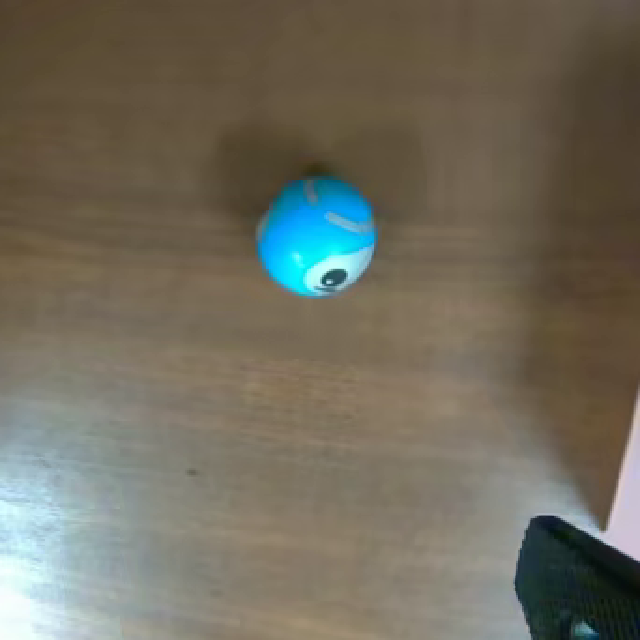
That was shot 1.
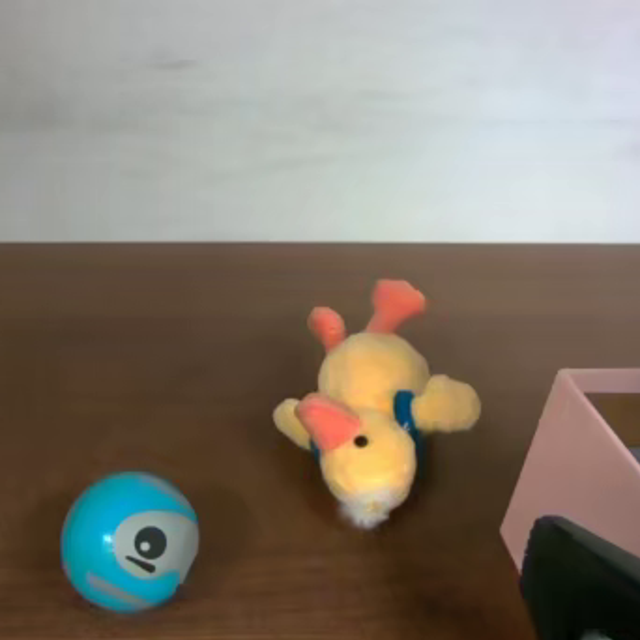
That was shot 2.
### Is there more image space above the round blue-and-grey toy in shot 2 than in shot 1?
Yes

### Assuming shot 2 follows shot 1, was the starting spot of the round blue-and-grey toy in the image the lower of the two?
No

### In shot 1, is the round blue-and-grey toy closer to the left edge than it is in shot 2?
No

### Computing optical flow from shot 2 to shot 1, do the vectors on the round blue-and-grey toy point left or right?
Right

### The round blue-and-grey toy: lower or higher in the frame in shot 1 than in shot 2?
Higher

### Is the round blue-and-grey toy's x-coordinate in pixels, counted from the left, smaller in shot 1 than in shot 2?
No

